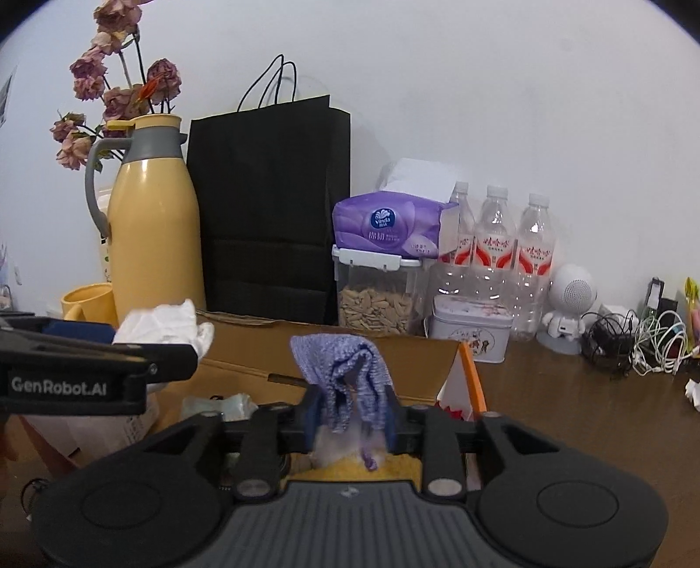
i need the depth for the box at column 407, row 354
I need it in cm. I'd estimate 30.1 cm.
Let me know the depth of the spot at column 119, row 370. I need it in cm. About 9.6 cm.
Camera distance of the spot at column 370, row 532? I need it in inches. About 1.8 in from the camera.
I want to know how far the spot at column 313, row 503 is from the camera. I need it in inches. Its depth is about 2.0 in.
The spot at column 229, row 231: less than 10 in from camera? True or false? false
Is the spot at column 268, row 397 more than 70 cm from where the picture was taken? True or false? false
